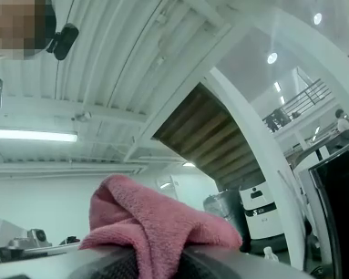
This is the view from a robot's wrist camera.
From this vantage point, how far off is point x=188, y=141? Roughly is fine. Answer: 2.8 m
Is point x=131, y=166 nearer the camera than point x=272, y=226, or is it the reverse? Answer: Point x=272, y=226
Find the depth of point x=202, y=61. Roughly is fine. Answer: 1.6 m
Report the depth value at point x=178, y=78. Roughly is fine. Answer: 1.8 m
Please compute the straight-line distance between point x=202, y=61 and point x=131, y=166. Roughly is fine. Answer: 2.5 m
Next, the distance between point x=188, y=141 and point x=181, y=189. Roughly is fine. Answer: 1.7 m
